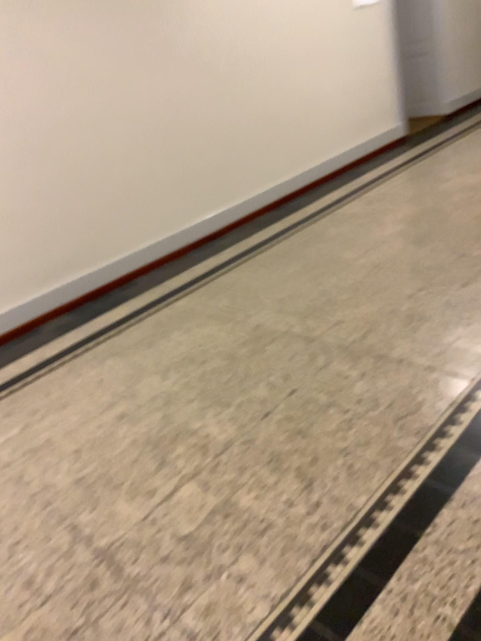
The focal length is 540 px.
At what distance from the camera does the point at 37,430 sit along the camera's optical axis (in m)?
2.57

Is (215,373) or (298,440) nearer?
(298,440)

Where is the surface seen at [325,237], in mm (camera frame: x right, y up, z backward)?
(651, 570, -4047)

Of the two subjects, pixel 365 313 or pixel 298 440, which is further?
pixel 365 313

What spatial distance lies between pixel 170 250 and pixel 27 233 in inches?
46.9

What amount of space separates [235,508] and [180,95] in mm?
3537

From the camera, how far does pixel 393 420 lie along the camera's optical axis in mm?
2043

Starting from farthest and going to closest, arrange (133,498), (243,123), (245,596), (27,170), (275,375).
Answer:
(243,123) → (27,170) → (275,375) → (133,498) → (245,596)

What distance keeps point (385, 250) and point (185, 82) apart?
2.17 m

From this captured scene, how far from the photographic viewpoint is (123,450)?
2.26 metres

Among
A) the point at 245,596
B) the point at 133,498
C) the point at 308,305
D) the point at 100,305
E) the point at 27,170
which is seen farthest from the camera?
the point at 100,305

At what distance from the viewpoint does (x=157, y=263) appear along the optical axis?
14.5 ft

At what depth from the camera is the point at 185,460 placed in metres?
2.10

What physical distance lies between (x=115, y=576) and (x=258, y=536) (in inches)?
18.2

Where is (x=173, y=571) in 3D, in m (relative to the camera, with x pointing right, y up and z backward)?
(-0.20, -0.79, -1.64)

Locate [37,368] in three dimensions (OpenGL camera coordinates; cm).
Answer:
(-119, -32, -317)

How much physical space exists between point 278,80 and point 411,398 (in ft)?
12.1

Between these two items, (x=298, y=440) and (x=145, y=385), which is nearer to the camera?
(x=298, y=440)

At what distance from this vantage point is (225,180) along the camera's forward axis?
480cm

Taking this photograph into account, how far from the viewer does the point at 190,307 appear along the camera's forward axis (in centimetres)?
345

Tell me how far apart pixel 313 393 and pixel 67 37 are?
2.95m

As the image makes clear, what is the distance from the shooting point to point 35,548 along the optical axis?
1875mm

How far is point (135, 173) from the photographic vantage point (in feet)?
13.7
